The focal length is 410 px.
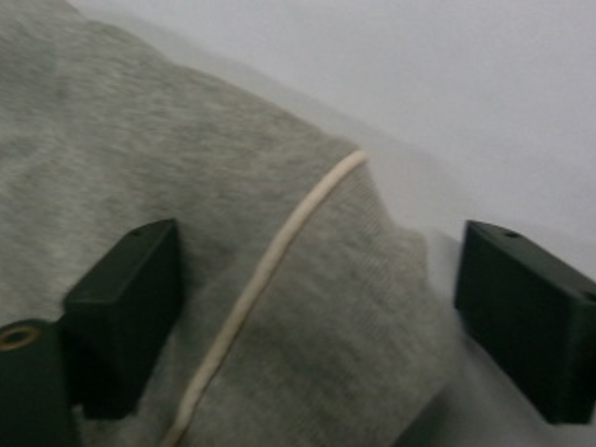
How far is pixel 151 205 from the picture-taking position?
9.3 centimetres

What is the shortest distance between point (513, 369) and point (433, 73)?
8.7cm

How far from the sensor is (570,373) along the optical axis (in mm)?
62

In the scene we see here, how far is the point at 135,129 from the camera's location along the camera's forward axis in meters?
0.095

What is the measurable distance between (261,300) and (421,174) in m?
0.061

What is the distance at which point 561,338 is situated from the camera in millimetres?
63

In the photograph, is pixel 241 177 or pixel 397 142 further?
pixel 397 142

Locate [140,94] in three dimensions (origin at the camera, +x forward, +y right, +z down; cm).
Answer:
(9.6, -3.8, -3.1)

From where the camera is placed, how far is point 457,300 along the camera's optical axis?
8.8 cm

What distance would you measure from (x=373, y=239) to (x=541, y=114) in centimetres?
6.8

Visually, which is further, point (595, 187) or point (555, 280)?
point (595, 187)

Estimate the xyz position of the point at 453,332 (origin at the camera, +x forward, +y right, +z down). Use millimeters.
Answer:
(87, 33, 23)

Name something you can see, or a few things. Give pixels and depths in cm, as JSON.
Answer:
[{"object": "cream drawstring", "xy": [274, 259], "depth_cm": 8.3}, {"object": "grey cloth", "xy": [73, 148], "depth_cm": 10.0}]

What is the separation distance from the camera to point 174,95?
0.095 meters

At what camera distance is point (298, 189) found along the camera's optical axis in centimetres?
8.5

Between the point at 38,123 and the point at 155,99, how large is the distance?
0.036 meters

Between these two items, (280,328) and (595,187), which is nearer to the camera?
(280,328)

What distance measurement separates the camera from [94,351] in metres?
0.063
